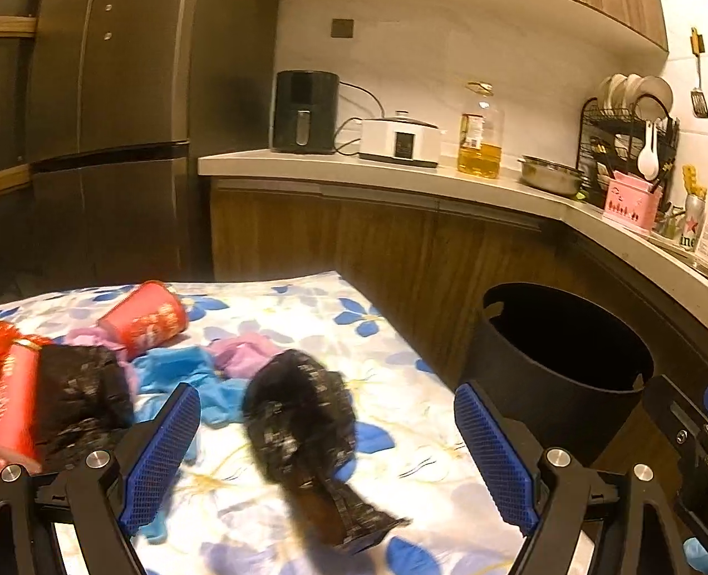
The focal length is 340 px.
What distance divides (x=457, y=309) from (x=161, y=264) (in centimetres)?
82.8

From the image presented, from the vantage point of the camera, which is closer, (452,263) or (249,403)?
(249,403)

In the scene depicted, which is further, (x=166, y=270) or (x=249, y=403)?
(x=166, y=270)

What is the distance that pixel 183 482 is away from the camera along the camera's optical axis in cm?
18.8

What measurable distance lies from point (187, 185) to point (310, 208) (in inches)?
13.14

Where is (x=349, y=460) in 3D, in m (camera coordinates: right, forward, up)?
(-0.001, 0.217, -0.119)

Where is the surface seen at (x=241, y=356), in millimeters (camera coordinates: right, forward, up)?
(-94, 275, -58)

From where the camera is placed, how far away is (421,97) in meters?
1.189

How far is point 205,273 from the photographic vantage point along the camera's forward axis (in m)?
0.960

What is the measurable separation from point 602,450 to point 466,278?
2.160 ft

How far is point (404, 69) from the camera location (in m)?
1.151

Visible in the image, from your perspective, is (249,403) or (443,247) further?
(443,247)

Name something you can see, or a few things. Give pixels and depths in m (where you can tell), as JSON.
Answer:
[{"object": "red box", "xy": [15, 407]}, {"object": "floral tablecloth", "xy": [240, 518], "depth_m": 0.175}, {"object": "air fryer", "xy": [304, 112], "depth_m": 1.009}, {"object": "tall fridge", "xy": [107, 112], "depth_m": 0.654}, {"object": "crumpled black bag", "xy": [307, 435], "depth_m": 0.200}, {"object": "black bin", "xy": [557, 379], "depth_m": 0.236}]

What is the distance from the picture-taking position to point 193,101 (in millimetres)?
731

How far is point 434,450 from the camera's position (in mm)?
253

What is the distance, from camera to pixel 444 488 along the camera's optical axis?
216 millimetres

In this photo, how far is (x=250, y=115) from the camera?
3.562 feet

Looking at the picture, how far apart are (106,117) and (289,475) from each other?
0.971 meters
